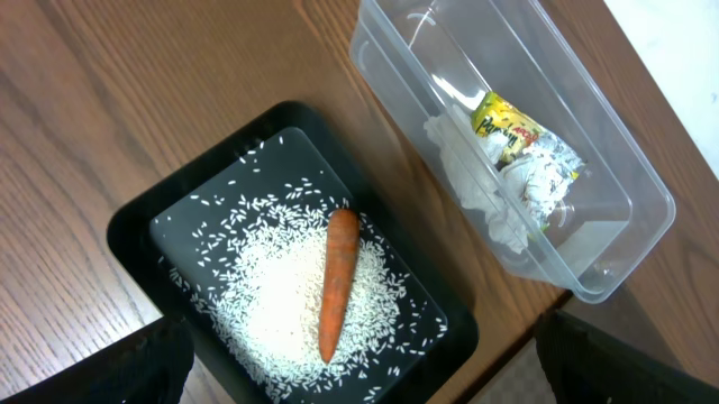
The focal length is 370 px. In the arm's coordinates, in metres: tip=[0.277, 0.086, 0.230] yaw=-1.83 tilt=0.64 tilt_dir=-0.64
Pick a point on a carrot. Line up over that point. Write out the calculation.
Carrot: pixel (343, 229)
Spot straight below the gripper: (289, 273)
Error right in the picture ≈ 0.042 m
Error up in the picture ≈ 0.039 m
Picture right, in the arm's axes = (cos(yaw), sin(yaw)) = (cos(-1.83), sin(-1.83)) = (-0.256, -0.967)
Picture up, in the arm's axes = (-sin(yaw), cos(yaw)) = (0.967, -0.256)
Move = error right × picture right + error up × picture up = 0.042 × (-0.256, -0.967) + 0.039 × (0.967, -0.256) = (0.027, -0.051) m
Goal = tip + move = (0.277, 0.086) + (0.027, -0.051) = (0.304, 0.035) m
Length of the move = √(0.027² + (-0.051)²) = 0.058 m
Already lined up (within 0.02 m)? 0.058 ≥ 0.02, so no
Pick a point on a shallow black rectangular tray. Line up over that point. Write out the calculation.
Shallow black rectangular tray: pixel (136, 250)
Spot straight below the gripper: (289, 273)
Error right in the picture ≈ -0.121 m
Error up in the picture ≈ 0.020 m
Picture right, in the arm's axes = (cos(yaw), sin(yaw)) = (cos(-1.83), sin(-1.83)) = (-0.256, -0.967)
Picture up, in the arm's axes = (-sin(yaw), cos(yaw)) = (0.967, -0.256)
Move = error right × picture right + error up × picture up = -0.121 × (-0.256, -0.967) + 0.020 × (0.967, -0.256) = (0.050, 0.112) m
Goal = tip + move = (0.277, 0.086) + (0.050, 0.112) = (0.327, 0.198) m
Length of the move = √(0.050² + 0.112²) = 0.123 m
Already lined up (within 0.02 m)? 0.123 ≥ 0.02, so no
